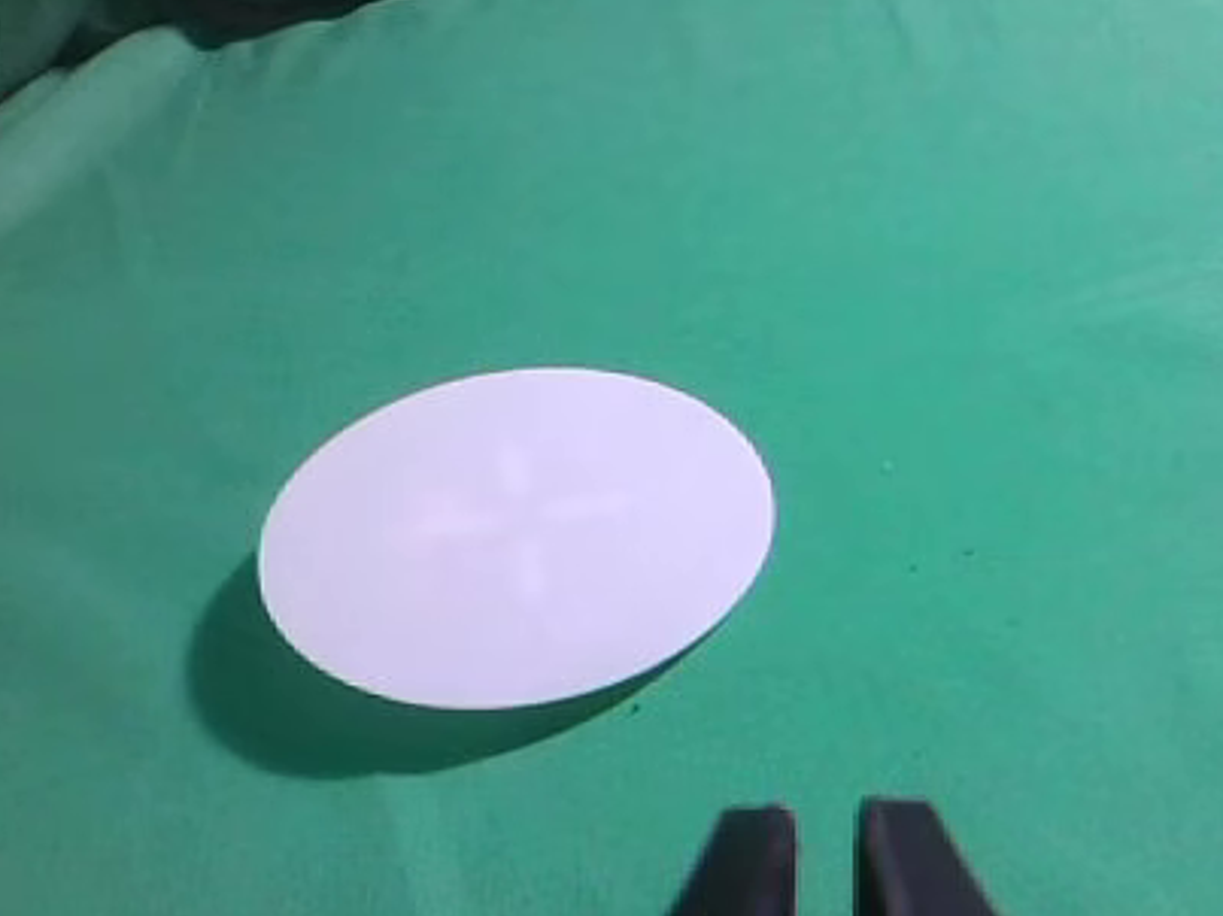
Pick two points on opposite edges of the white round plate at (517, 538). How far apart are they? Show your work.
Physical size ≈ 12.0 cm
Edge pixels: (262, 539), (769, 539)
Size in pixels = 769 - 262 = 507 px
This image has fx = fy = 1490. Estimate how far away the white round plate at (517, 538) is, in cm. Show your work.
Distance = focal length · physical size / size in pixels = 1490 · 12.0 / 507 = 35.3 cm
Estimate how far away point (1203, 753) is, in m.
0.28
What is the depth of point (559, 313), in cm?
43.7
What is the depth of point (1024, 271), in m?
0.41
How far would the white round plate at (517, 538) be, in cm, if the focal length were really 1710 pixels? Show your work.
Distance = focal length · physical size / size in pixels = 1710 · 12.0 / 507 = 40.5 cm
